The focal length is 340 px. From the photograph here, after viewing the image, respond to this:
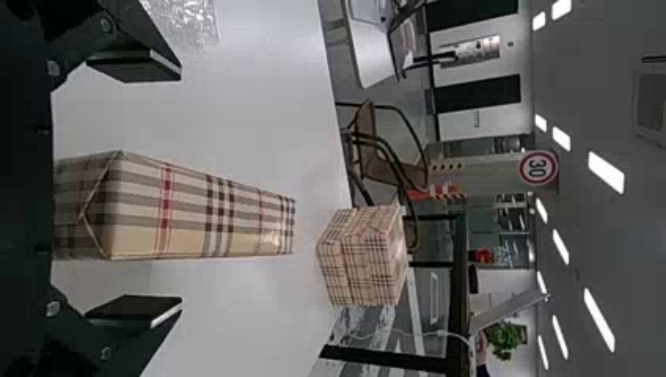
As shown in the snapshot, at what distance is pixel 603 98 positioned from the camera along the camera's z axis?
422.8 cm

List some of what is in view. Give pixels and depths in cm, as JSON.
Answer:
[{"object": "plaid box", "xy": [197, 215], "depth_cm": 11.6}]

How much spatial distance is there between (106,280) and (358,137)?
166.0 centimetres

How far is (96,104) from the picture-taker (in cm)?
19.2

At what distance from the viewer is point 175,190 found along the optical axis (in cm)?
10.8

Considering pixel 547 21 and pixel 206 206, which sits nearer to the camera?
pixel 206 206

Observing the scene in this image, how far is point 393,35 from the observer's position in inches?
60.16

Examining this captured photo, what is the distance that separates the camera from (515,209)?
7772 mm

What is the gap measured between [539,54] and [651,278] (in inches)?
188.20

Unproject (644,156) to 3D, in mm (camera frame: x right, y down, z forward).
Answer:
(3136, -316, 3454)

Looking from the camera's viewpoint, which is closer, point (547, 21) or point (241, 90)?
point (241, 90)

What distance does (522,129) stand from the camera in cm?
719.1

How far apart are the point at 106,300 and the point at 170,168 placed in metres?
0.132

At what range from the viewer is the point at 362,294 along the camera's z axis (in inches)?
17.83

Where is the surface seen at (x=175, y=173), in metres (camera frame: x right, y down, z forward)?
(-0.052, -0.004, 0.109)

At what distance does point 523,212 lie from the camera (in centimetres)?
776.1

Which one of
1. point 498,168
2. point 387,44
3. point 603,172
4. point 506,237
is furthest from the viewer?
point 506,237

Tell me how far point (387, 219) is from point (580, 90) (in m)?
5.873
